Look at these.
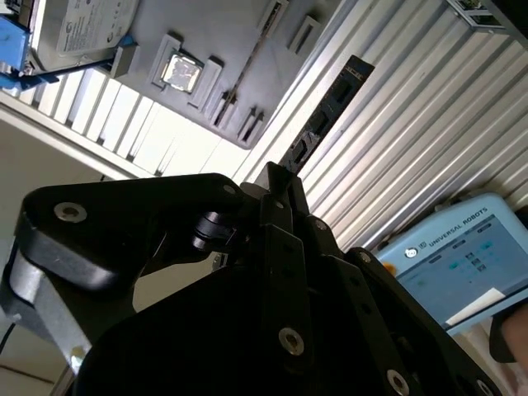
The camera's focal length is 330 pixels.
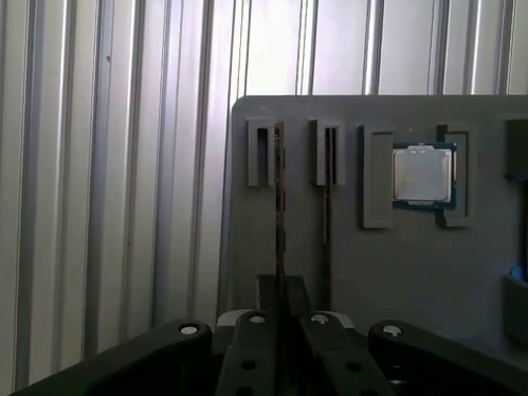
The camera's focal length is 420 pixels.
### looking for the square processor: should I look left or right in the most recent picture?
Right

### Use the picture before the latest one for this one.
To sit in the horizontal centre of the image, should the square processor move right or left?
Right

